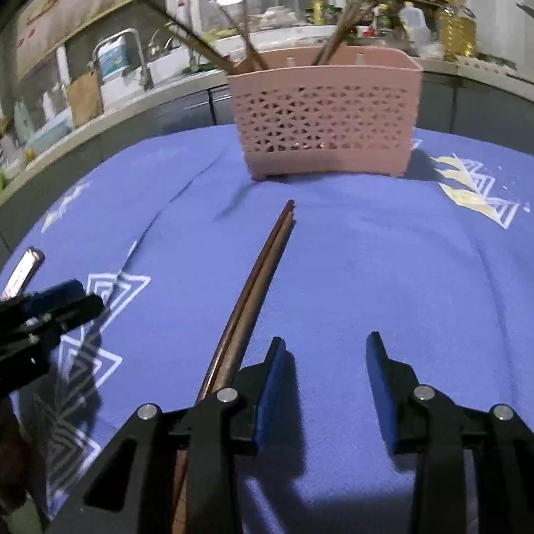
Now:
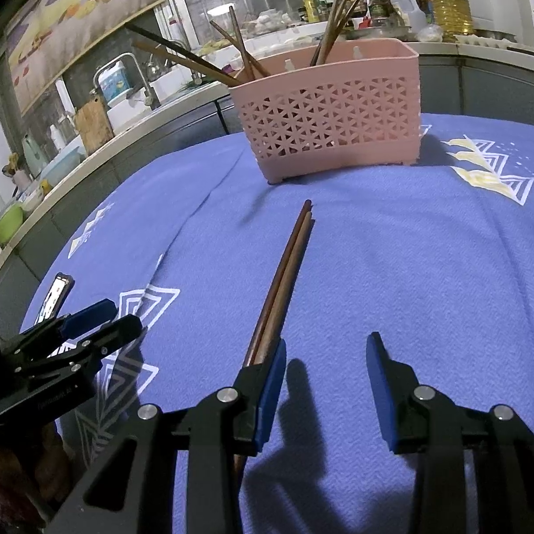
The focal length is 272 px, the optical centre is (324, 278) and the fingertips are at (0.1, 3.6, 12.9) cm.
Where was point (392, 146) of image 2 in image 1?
[382, 155]
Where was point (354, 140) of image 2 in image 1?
[344, 145]
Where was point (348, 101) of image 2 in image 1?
[345, 105]
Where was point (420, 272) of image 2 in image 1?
[401, 283]
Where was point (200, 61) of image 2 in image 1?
[205, 45]
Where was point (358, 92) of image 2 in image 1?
[356, 97]
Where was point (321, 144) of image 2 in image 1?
[311, 145]
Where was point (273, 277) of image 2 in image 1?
[249, 275]
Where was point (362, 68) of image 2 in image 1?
[364, 75]
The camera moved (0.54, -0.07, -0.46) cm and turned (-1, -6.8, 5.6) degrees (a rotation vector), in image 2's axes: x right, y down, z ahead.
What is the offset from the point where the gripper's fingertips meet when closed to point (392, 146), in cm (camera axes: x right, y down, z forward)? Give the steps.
Match in image 1: (382, 155)
Lens distortion: too large to triangulate
Depth ≈ 21.6 cm
Right of the camera ≈ 6.0 cm
Down from the camera ≈ -11.8 cm
From the fingertips = (right, down, depth) − fingertips = (6.0, -11.8, 21.6) − (0.1, 3.6, 12.9) = (5.9, -15.4, 8.7) cm
If I closed now, would that point be between the fingertips? no
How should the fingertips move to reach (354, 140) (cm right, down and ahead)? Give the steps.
Match in image 1: (344, 145)
Lens distortion: too large to triangulate
Depth ≈ 21.6 cm
Right of the camera ≈ 2.6 cm
Down from the camera ≈ -12.1 cm
From the fingertips = (right, down, depth) − fingertips = (2.6, -12.1, 21.6) − (0.1, 3.6, 12.9) = (2.5, -15.7, 8.7) cm
If I closed now, would that point be between the fingertips? no
